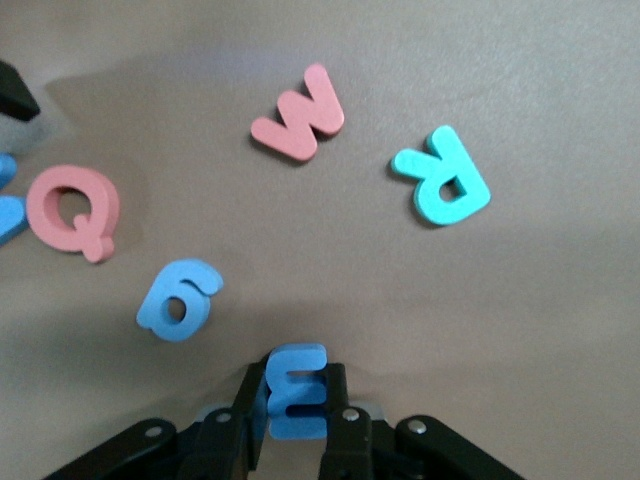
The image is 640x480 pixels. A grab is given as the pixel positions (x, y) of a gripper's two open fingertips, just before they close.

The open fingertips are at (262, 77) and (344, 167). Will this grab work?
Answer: Yes

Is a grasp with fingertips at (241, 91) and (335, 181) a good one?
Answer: Yes

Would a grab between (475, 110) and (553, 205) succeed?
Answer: No

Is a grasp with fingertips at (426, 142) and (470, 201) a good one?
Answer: No

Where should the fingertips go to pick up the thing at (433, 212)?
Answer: [[390, 204], [480, 145]]

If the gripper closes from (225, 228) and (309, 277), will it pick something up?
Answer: No

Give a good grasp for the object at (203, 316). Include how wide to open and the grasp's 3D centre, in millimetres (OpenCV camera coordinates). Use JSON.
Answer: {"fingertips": [[132, 270], [236, 323]], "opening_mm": 47, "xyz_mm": [-55, 22, 154]}

